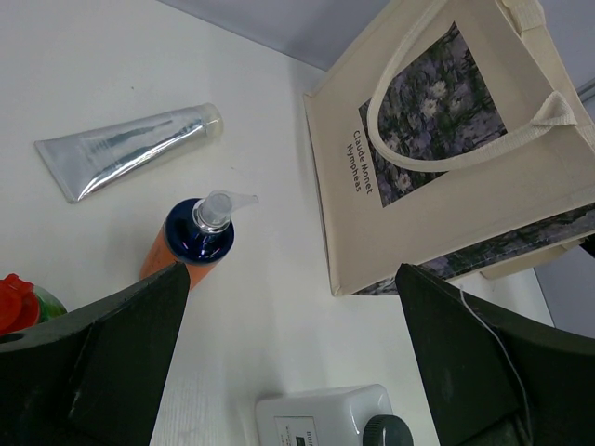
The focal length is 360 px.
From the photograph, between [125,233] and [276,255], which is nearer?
[125,233]

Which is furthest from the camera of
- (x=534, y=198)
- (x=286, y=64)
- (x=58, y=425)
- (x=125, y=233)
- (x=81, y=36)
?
(x=286, y=64)

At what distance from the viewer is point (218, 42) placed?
0.576 meters

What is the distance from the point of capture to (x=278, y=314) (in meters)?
0.437

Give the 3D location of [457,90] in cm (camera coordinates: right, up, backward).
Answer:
(17.9, 15.3, -40.5)

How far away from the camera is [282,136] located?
0.562 m

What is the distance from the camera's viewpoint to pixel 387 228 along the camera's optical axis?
456 millimetres

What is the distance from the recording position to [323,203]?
0.547 metres

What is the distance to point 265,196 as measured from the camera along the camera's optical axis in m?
0.498

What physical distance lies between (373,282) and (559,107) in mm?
265

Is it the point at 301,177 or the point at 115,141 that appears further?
the point at 301,177

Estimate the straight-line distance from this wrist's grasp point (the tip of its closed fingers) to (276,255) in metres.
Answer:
0.322

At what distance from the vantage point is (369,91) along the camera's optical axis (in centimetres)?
51.4

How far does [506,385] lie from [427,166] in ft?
1.116

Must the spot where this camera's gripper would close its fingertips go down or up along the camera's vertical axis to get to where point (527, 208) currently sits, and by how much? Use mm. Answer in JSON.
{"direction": "up", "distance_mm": 36}

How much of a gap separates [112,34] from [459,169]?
18.58 inches

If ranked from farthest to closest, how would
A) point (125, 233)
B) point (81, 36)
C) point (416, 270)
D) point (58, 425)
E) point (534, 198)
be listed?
point (81, 36), point (125, 233), point (534, 198), point (416, 270), point (58, 425)

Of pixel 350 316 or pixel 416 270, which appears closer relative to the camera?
pixel 416 270

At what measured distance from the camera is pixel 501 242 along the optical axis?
42.6 cm

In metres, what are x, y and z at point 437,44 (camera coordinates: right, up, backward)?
(0.167, 0.219, -0.432)

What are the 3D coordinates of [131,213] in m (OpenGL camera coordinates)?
(-0.184, 0.014, -0.396)

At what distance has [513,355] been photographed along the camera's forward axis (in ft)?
0.234

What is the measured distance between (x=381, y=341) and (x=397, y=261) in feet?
0.437

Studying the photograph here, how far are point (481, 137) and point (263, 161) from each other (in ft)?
0.926

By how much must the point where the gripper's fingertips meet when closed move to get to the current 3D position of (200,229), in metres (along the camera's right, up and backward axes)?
(-0.069, 0.017, -0.113)

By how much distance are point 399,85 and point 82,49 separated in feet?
1.327

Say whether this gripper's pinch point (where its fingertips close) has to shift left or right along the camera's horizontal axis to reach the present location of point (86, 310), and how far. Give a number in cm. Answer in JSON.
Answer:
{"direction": "left", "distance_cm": 5.3}
